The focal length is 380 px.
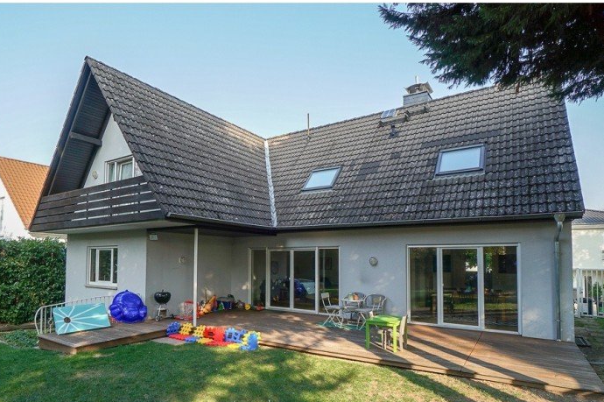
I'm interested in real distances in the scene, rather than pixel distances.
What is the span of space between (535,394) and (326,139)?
1124 centimetres

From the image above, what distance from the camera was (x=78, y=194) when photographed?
11370mm

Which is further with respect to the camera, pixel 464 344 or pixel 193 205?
pixel 193 205

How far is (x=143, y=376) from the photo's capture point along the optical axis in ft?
19.8

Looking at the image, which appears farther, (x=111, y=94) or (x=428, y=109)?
(x=428, y=109)

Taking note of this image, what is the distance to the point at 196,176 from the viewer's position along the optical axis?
415 inches

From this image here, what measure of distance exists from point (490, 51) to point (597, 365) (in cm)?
641

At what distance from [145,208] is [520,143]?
9.74 m

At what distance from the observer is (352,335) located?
8759 millimetres

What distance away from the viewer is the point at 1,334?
10.1 meters

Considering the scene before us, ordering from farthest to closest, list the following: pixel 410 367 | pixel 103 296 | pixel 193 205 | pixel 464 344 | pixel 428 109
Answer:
pixel 428 109 > pixel 103 296 > pixel 193 205 > pixel 464 344 > pixel 410 367

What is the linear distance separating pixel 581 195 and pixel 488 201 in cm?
175

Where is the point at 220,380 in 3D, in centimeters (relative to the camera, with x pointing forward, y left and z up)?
(585, 132, -287)

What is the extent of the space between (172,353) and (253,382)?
96.9 inches

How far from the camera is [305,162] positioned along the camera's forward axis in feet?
47.6

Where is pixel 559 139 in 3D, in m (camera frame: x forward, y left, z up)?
(9.85, -6.34, 1.49)

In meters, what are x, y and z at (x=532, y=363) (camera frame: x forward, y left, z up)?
(6.78, -4.00, -2.84)

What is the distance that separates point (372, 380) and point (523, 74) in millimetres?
4973

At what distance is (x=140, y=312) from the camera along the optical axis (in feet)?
32.5

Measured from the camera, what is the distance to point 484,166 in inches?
404

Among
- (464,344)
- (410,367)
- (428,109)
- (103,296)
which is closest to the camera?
(410,367)

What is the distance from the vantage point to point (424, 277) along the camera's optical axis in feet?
33.4

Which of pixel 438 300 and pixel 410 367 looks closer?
pixel 410 367
